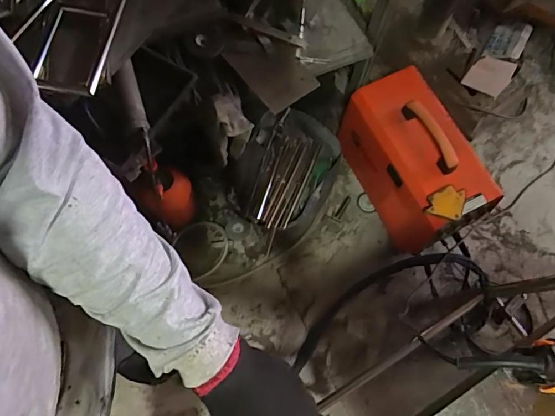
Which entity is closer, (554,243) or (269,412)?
(269,412)

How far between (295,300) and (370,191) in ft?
1.433

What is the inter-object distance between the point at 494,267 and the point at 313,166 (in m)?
0.683

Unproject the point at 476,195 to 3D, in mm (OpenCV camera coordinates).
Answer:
(490, -32, 1047)

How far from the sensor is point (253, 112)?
4.256ft

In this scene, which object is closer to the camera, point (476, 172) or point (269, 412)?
point (269, 412)

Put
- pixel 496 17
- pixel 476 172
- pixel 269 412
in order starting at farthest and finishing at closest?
1. pixel 496 17
2. pixel 476 172
3. pixel 269 412

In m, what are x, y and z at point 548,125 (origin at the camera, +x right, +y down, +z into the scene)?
(0.997, -0.305, 1.567)

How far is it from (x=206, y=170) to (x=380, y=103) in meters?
0.526

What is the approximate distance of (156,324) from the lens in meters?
0.332

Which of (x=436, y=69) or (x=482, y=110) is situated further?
(x=436, y=69)

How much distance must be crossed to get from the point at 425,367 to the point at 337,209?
55.3 centimetres

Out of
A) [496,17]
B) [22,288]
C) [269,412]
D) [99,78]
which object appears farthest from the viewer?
[496,17]

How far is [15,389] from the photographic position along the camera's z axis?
276mm

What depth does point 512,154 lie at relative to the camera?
1.521 metres

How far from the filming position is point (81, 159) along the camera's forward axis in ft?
1.033

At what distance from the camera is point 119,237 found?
0.323 m

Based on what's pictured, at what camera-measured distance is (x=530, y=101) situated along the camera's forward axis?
160.5 centimetres

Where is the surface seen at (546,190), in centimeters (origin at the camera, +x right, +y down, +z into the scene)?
(93.8, -6.1, 148.3)

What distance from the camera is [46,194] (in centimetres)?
28.3

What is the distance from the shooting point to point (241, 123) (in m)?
1.034

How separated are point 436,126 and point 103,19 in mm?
796

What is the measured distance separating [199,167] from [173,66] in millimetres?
333
